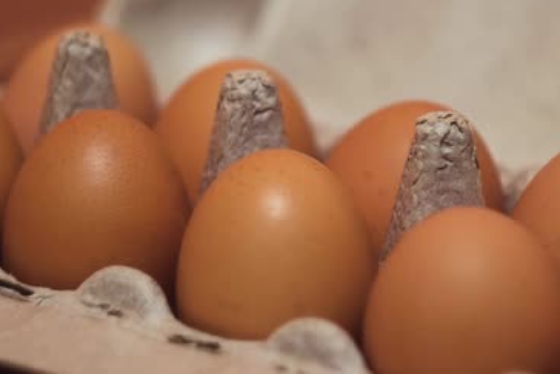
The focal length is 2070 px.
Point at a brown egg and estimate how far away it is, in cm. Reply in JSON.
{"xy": [274, 250], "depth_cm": 45.7}
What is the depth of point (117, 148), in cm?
48.8
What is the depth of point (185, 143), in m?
0.539
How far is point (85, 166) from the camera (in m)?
0.485
